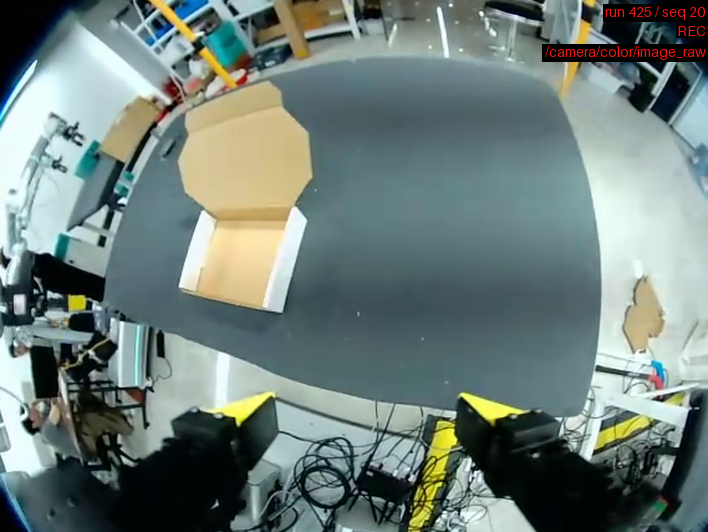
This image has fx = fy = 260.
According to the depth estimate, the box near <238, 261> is 0.40 m from the camera.
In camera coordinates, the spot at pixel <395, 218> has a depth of 0.35 m.
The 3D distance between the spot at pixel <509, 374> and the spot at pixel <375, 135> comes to 0.42 m.
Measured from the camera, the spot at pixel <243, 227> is 0.42 m away.
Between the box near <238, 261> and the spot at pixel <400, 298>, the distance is 0.26 m.
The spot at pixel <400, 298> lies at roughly 0.32 m from the camera.
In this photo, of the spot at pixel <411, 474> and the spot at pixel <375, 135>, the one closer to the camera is the spot at pixel <375, 135>.
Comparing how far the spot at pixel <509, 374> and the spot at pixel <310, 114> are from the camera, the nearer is the spot at pixel <509, 374>.
